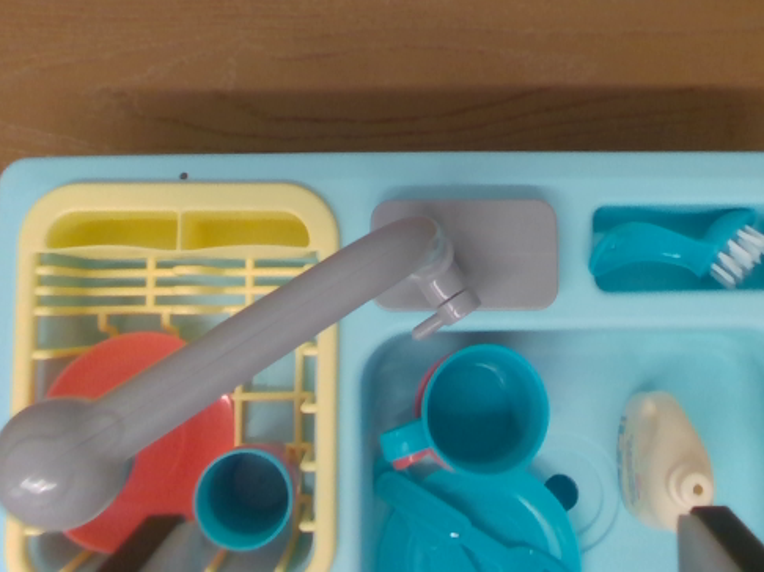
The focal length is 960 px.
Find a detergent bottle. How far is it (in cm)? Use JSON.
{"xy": [664, 459], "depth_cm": 41.3}
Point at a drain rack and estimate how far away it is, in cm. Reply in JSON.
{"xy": [44, 289], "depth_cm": 43.3}
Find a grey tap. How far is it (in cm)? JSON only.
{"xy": [233, 360], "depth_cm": 25.0}
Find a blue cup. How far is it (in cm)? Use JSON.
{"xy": [484, 407], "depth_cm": 46.8}
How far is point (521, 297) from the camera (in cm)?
42.3
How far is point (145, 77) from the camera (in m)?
0.55
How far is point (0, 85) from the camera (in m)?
0.55
